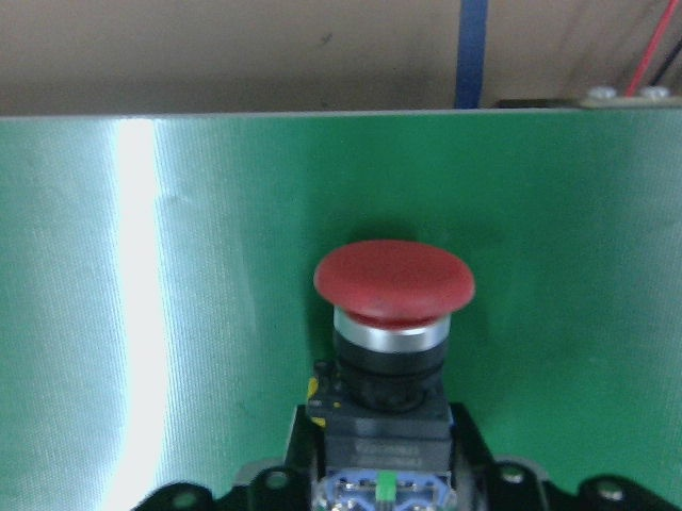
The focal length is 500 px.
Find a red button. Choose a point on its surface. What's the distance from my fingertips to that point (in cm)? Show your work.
Where the fingertips would meet: at (379, 433), depth ≈ 16.0 cm
Red button: at (389, 282), depth ≈ 12.6 cm
Forward = object depth - fingertip depth = 12.6 - 16.0 = -3.4 cm
Right of the fingertips ≈ 0.0 cm
Down from the fingertips ≈ -5.1 cm
Total distance = sqrt(forward^2 + right^2 + down^2) = sqrt((-3.4)^2 + 0.0^2 + (-5.1)^2) = 6.1 cm
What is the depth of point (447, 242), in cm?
14.4
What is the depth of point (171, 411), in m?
0.162
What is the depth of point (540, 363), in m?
0.156
